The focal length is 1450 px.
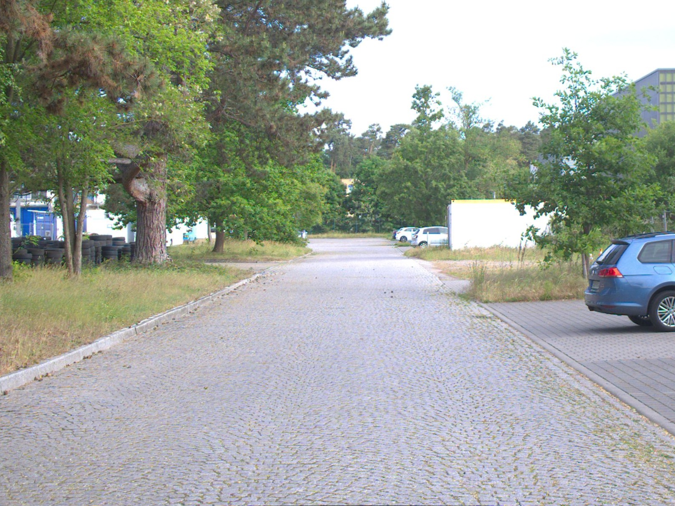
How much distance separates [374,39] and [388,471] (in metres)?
38.0

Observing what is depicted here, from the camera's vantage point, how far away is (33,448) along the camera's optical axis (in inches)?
417

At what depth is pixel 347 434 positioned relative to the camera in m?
10.9

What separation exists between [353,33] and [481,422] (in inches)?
1224

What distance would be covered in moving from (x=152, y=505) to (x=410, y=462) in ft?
6.87

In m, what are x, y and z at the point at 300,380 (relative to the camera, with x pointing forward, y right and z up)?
(14.80, -0.38, -1.29)

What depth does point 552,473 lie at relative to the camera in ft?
30.5

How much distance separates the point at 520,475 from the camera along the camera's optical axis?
29.9 feet

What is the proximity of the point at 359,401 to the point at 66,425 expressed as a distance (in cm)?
273

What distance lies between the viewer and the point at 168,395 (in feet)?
45.6

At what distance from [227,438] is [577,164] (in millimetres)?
22944

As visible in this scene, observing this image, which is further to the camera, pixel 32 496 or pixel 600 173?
pixel 600 173

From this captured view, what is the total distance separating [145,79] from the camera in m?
20.5

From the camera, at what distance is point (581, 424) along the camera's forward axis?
1173 centimetres

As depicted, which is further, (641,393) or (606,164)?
(606,164)

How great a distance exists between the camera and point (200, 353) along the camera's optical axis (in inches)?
726

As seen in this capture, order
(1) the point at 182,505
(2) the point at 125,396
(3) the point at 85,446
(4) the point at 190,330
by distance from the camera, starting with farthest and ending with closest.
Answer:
1. (4) the point at 190,330
2. (2) the point at 125,396
3. (3) the point at 85,446
4. (1) the point at 182,505

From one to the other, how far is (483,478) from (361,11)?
32.6 metres

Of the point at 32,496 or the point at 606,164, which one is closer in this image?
the point at 32,496

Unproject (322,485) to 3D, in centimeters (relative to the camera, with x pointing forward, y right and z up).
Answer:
(869, -9, -139)

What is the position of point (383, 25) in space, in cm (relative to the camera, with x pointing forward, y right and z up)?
(4457, 142, 699)

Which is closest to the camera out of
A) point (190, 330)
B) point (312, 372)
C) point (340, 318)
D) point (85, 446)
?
point (85, 446)

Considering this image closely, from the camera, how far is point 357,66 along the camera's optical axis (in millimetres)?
47537
